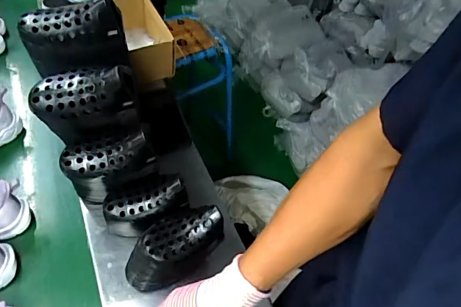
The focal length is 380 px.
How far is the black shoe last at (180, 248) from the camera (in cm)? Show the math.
Endpoints: (125, 275), (223, 220)
True span: about 16.4 cm
Apparent span = sqrt((223 - 125)^2 + (275 - 220)^2) = 112 px
Distance = focal length * true span / apparent span = 380 * 16.4 / 112 = 55.6 cm
